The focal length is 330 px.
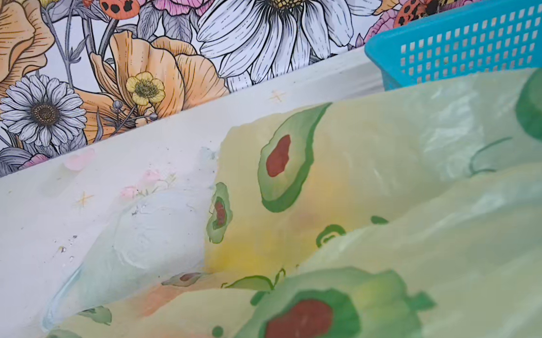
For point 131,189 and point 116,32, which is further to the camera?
point 116,32

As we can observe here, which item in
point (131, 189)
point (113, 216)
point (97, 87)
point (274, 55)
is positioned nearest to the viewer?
point (113, 216)

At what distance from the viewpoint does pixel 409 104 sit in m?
0.14

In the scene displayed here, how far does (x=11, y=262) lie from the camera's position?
1.211ft

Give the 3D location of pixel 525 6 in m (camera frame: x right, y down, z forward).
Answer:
(0.286, -0.173, 0.426)

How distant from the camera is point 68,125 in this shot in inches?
20.42

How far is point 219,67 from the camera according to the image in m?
0.56

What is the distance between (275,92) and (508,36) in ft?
0.97

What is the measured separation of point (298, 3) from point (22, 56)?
1.404 ft

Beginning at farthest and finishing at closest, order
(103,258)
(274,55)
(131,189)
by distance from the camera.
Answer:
(274,55) > (131,189) > (103,258)

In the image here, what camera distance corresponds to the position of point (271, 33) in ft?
1.83

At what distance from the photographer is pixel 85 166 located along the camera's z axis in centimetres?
48.1

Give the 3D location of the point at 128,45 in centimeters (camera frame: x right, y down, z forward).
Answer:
(-22.1, -17.8, 48.3)

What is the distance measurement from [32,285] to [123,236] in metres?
0.12

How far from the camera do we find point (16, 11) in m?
0.40

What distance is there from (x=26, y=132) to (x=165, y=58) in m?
0.26

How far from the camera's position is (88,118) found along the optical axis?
20.61 inches

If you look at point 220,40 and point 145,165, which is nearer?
point 145,165

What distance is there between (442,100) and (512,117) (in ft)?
0.07

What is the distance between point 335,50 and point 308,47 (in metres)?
0.05

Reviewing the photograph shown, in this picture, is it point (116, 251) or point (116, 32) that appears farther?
point (116, 32)

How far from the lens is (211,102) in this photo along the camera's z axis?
0.55m

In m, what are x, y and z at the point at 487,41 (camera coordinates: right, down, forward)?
(0.252, -0.141, 0.435)
